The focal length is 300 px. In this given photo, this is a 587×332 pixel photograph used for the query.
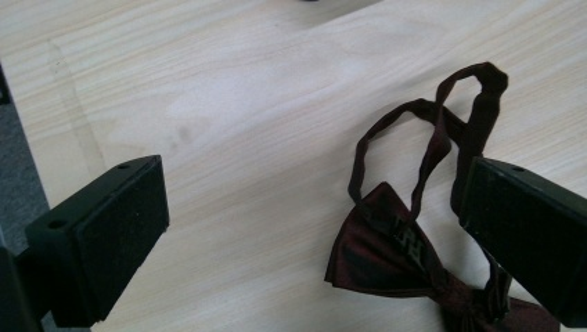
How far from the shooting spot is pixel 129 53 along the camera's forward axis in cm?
17.1

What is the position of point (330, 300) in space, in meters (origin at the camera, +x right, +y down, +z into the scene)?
(0.019, 0.071, 0.158)

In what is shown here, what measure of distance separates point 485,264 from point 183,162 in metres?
0.172

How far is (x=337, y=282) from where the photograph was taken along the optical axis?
0.512 ft

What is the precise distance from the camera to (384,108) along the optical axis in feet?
0.549

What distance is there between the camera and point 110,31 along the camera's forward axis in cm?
17.3

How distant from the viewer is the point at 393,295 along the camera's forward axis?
0.154 meters

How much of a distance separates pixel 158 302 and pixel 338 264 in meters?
0.098

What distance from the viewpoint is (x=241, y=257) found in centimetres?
16.1

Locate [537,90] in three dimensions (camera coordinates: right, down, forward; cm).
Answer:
(13.7, -4.3, 16.8)

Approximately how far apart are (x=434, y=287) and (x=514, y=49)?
0.140 metres

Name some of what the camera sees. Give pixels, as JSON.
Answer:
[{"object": "bow tie", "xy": [386, 252]}]

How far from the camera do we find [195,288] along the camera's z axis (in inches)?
6.27

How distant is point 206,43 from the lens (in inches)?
6.75

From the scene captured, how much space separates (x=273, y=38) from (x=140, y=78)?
7.9 cm
